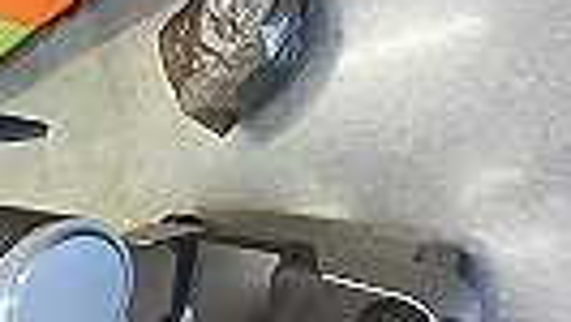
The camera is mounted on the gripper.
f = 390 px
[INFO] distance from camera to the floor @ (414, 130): 72.1cm.
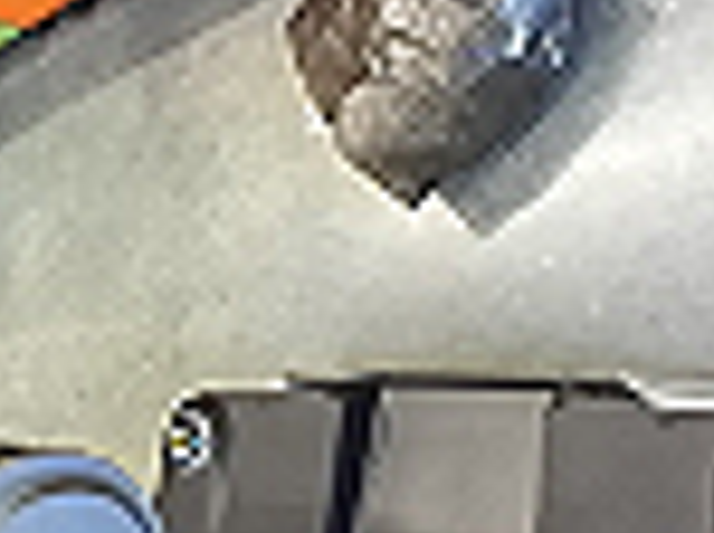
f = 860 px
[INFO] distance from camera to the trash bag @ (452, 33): 86.4cm.
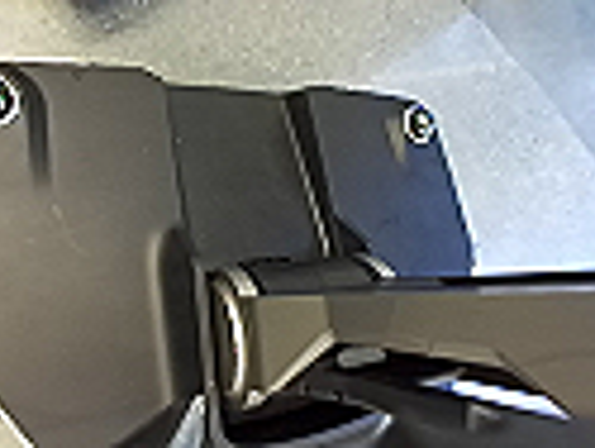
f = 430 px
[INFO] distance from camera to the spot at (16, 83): 39.3cm.
